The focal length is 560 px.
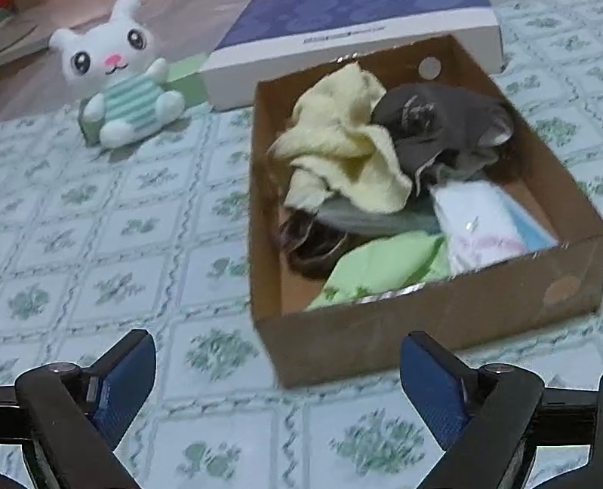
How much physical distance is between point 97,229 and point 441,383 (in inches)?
19.33

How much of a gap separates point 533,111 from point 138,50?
45.4 cm

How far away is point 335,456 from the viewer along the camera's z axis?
0.302 meters

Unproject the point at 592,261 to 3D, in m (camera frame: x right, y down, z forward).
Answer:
(0.168, 0.012, 0.295)

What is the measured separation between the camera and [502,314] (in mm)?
315

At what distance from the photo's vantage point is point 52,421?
0.249 feet

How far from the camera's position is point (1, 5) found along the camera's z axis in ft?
6.233

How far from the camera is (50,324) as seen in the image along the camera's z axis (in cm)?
44.4

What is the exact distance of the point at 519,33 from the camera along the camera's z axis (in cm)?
64.0

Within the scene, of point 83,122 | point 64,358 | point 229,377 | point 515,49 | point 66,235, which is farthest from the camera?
point 83,122

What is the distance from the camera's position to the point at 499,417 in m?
0.079

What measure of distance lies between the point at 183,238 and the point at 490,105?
285 mm

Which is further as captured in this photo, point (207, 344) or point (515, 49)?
point (515, 49)

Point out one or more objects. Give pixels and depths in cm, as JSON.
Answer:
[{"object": "grey garment", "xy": [446, 130], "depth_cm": 40.0}, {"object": "green cloth", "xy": [386, 262], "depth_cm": 38.0}, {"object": "white cloth", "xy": [476, 224], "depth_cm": 37.5}]

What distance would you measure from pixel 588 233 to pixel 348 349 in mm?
165

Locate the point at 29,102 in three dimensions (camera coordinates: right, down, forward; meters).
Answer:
(-0.483, -0.248, 0.901)

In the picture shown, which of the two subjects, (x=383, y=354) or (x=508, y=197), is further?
(x=508, y=197)

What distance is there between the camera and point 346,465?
296mm
